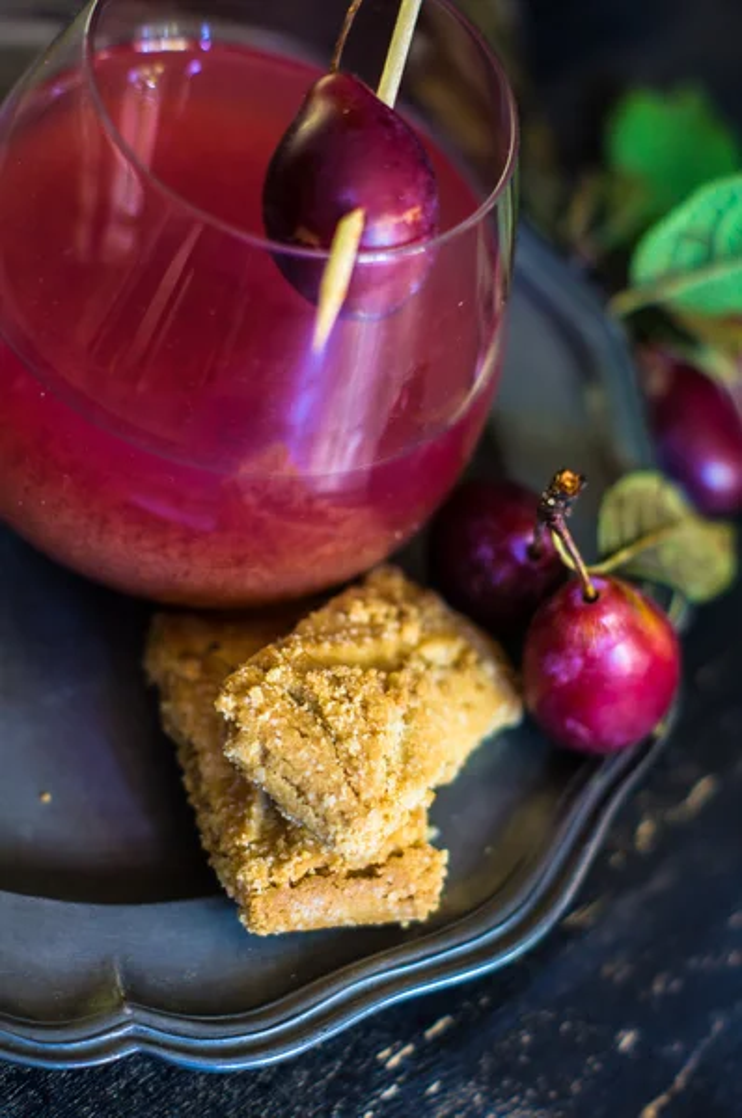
| the dark red cherry near [347, 181] width | 0.026 meters |
| the green leaf near [664, 537] span across | 0.017 meters |
| viewer distance to the crumbly cake square near [250, 818] | 0.328 meters |
| the crumbly cake square near [250, 818] real width | 0.036 meters |
| the dark red cherry near [347, 181] len | 0.037 meters |
